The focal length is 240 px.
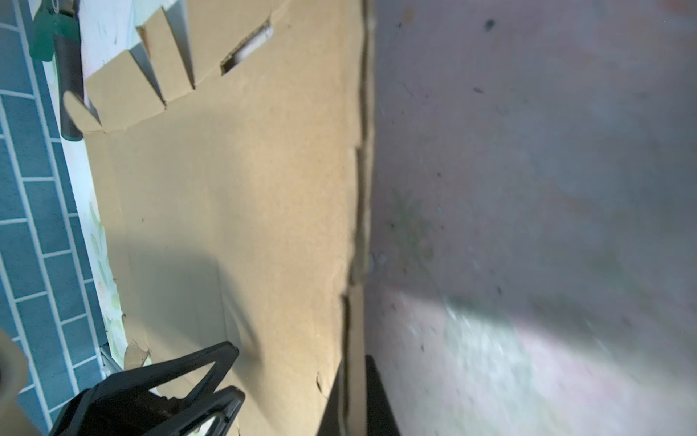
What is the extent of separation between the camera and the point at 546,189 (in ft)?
0.293

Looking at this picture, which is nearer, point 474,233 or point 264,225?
point 474,233

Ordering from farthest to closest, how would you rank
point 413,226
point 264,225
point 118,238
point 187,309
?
point 118,238, point 187,309, point 264,225, point 413,226

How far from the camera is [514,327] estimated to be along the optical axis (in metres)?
0.103

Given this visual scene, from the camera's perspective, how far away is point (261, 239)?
0.144 meters

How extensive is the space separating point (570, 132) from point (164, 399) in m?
0.276

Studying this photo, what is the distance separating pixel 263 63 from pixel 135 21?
194mm

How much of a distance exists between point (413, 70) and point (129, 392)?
23.9cm

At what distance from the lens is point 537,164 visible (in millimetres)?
89

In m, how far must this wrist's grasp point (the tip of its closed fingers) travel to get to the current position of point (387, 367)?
0.054

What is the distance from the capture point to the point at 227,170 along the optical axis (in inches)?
6.08

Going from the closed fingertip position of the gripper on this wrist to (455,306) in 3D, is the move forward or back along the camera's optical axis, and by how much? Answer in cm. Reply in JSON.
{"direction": "forward", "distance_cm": 1.9}

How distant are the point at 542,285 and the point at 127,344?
1.961 feet

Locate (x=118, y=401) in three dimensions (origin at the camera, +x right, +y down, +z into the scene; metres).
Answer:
(-0.150, 0.102, 0.155)

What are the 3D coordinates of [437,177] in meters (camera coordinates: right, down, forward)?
(0.037, -0.021, 0.108)

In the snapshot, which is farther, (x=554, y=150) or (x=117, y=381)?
(x=117, y=381)

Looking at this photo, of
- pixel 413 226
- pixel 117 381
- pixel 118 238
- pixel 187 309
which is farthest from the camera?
pixel 118 238

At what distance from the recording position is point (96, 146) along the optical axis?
0.291 meters

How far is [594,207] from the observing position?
0.274 ft

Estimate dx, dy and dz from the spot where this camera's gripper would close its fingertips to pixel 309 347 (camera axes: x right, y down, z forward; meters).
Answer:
(-0.024, 0.013, 0.045)

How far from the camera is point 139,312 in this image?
32.1 centimetres

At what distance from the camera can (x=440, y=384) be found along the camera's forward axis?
0.125 m

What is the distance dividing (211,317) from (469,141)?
0.746ft

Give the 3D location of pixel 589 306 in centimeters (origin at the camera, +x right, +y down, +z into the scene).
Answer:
(8.5, 2.6, 8.9)

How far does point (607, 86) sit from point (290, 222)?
0.128 metres

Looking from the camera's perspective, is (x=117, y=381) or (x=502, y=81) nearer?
(x=502, y=81)

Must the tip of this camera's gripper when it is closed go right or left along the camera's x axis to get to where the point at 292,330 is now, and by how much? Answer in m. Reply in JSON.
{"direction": "left", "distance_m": 0.036}
